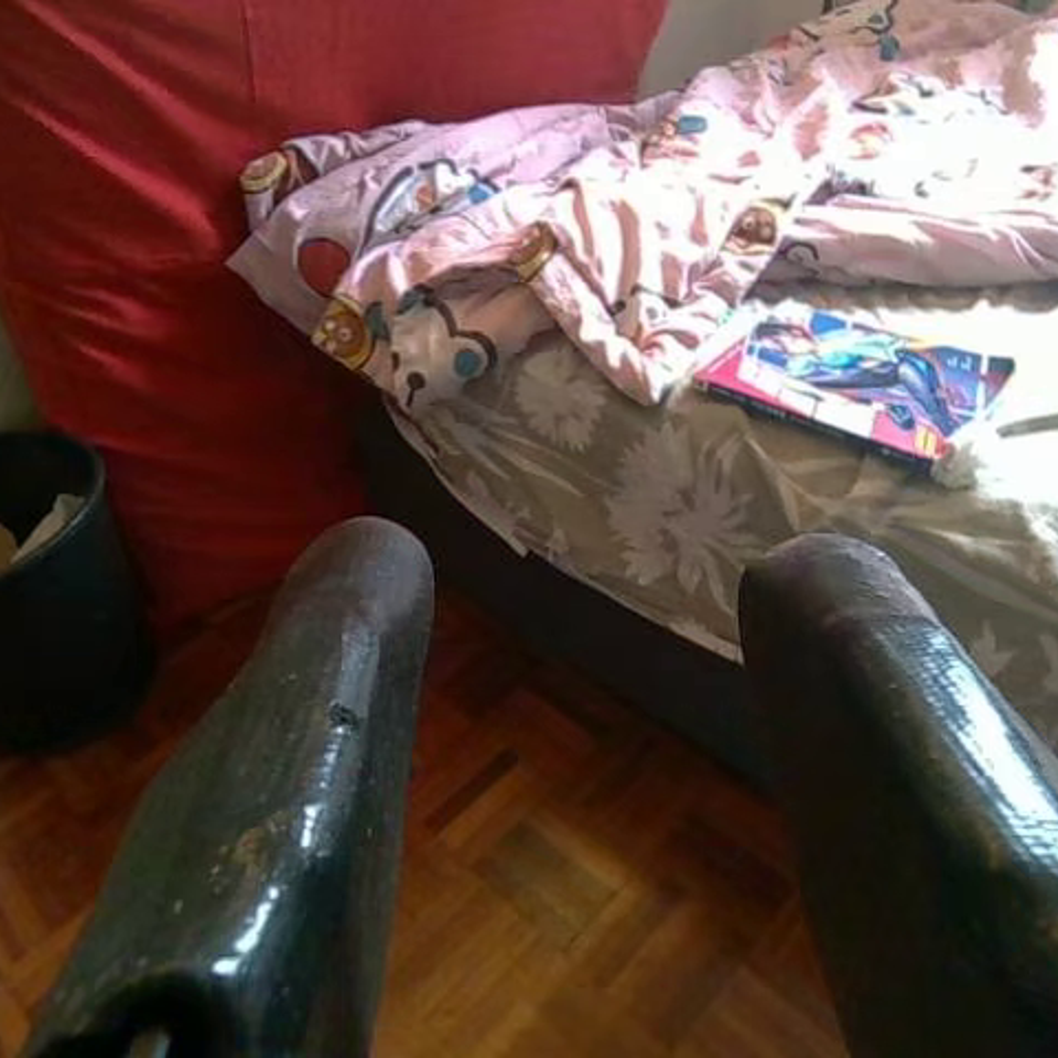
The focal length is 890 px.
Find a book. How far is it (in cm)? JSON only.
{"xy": [887, 391], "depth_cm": 70.6}
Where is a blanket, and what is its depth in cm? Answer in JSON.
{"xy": [907, 142], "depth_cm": 111.4}
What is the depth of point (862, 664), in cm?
7.4
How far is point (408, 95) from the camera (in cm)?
106.4
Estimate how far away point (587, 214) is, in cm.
82.8
